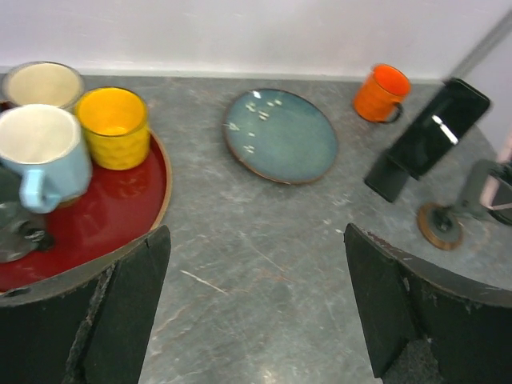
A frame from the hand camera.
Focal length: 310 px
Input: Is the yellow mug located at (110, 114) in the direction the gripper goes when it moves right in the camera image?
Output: no
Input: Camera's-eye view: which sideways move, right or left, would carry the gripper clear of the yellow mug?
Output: right
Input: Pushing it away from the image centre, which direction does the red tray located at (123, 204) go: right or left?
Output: left
